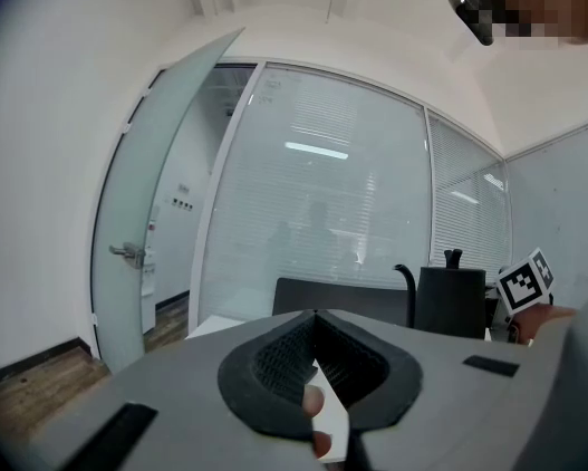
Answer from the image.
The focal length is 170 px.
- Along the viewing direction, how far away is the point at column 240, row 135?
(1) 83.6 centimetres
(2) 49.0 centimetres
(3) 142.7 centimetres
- 1
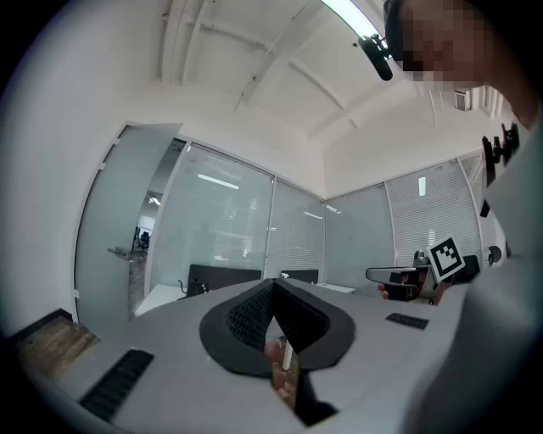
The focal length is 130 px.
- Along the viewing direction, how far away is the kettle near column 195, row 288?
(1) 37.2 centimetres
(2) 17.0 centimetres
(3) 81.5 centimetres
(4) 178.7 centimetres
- 3
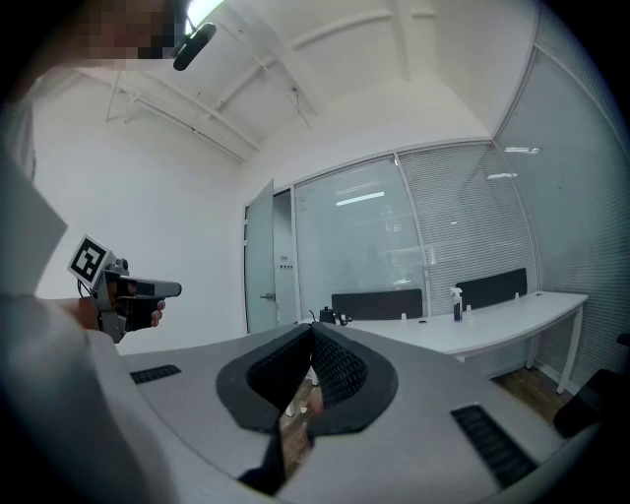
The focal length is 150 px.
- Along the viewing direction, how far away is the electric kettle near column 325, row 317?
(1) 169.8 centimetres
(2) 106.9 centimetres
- 2
